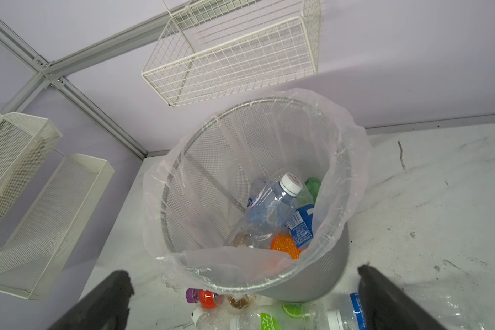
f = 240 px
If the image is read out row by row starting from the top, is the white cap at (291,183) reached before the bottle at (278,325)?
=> Yes.
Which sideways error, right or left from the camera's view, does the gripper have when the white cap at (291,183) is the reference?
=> Left.
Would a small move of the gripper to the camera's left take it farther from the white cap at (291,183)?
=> Yes.
